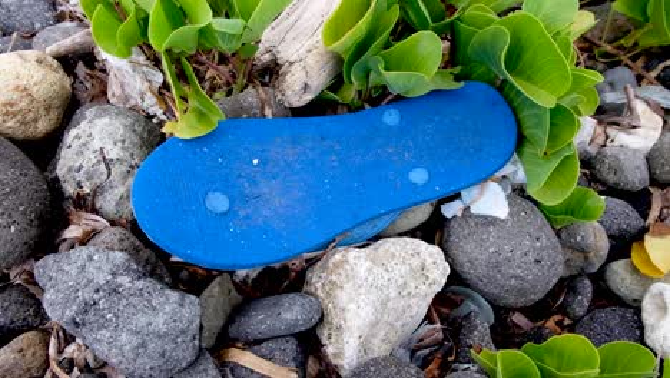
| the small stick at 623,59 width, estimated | 0.5 centimeters |
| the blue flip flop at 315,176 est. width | 8.0 centimeters |
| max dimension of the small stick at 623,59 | 6.8 centimeters |
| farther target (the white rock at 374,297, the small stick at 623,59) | the small stick |
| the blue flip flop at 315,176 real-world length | 24.9 centimeters |
